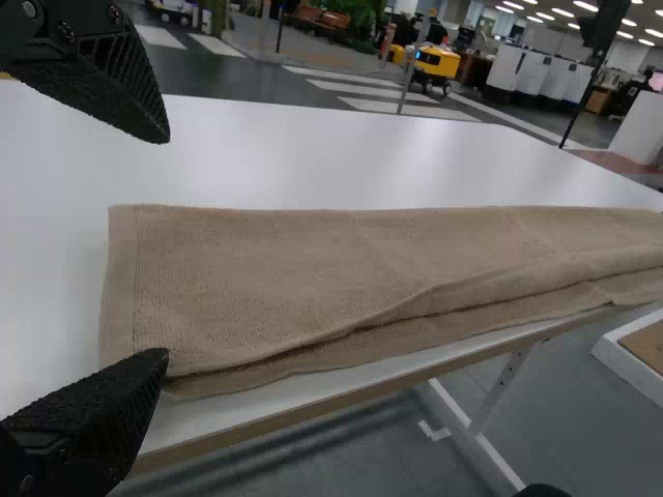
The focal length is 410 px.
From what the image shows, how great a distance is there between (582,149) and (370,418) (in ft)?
19.694

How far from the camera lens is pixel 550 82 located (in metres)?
7.921

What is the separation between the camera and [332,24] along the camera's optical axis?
9.825 metres

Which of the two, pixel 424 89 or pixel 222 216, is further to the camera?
pixel 424 89

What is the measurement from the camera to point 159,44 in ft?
19.488

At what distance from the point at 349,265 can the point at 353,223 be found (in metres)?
0.063

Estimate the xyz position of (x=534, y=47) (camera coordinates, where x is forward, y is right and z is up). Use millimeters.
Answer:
(7579, 3823, 3721)

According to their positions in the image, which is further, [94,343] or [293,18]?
[293,18]

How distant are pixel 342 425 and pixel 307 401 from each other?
101.7cm

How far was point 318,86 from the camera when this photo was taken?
5588 mm

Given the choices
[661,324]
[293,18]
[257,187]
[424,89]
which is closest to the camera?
[257,187]

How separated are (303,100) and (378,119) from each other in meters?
4.110

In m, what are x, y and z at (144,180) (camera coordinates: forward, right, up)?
(0.390, -0.179, 0.062)

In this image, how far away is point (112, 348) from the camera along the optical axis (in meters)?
0.210

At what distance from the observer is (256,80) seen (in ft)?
16.678

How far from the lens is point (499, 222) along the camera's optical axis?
1.464 ft

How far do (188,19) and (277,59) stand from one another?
325.8 centimetres

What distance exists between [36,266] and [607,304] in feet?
1.526

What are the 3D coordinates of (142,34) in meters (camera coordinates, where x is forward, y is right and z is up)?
(6.332, -2.959, 3.304)

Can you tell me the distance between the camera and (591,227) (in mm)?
497

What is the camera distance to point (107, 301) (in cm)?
23.5

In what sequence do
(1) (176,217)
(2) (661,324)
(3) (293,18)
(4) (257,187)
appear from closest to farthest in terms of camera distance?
(1) (176,217)
(4) (257,187)
(2) (661,324)
(3) (293,18)

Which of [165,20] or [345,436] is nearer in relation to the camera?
[345,436]
